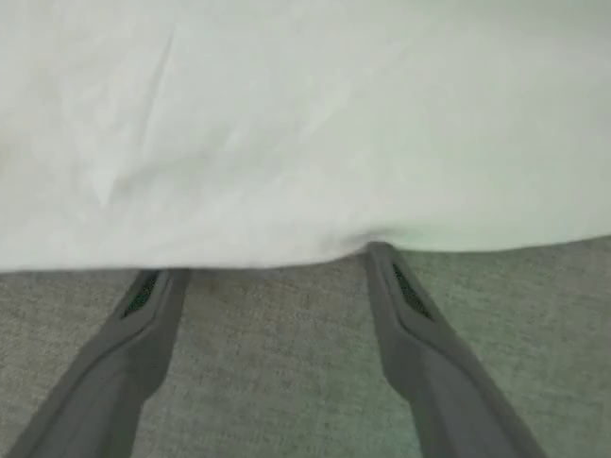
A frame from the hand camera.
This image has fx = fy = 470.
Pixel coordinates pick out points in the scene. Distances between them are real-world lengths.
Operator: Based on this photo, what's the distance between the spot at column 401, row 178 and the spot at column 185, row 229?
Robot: approx. 4.8 cm
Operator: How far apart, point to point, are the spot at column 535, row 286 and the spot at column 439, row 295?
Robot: approx. 2.4 cm
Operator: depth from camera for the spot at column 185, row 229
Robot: approx. 9.6 cm
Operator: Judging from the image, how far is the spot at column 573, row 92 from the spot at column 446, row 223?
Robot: approx. 4.6 cm
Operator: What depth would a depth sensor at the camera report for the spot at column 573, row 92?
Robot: approx. 11.3 cm
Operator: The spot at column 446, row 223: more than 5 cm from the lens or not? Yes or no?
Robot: yes
